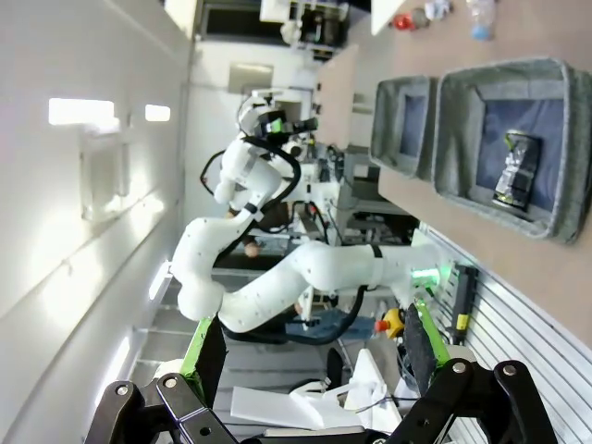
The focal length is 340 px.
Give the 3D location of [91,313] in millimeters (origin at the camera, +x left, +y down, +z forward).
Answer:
(1711, 699, 2432)

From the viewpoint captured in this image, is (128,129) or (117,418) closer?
(117,418)

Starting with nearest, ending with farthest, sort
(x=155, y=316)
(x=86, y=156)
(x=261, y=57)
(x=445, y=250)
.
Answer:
1. (x=445, y=250)
2. (x=86, y=156)
3. (x=155, y=316)
4. (x=261, y=57)

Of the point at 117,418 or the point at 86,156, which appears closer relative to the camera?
the point at 117,418

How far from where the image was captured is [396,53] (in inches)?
34.88

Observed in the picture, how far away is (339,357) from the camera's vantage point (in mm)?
3277

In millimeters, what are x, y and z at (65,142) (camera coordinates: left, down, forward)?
(1641, -620, 1976)

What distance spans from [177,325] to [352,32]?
4282mm

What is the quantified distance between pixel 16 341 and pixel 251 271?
4.453 meters

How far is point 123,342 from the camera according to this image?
3.047 m

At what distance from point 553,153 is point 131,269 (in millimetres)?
3739

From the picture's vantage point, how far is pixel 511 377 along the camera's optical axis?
84 mm

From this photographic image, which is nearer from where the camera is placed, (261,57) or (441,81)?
(441,81)

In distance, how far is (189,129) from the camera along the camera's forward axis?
526.7cm

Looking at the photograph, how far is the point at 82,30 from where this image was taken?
1.916 metres

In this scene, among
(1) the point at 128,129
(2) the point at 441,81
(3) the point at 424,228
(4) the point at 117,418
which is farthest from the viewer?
(1) the point at 128,129

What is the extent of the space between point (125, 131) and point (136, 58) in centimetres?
85.3

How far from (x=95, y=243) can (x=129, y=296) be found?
963 mm

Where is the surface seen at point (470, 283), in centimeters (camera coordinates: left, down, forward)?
(-42.1, 12.9, 73.4)

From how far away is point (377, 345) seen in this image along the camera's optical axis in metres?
1.200

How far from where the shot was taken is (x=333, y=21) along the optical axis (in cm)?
410.5

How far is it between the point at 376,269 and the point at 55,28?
2.439m

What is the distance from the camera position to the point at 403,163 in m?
0.840
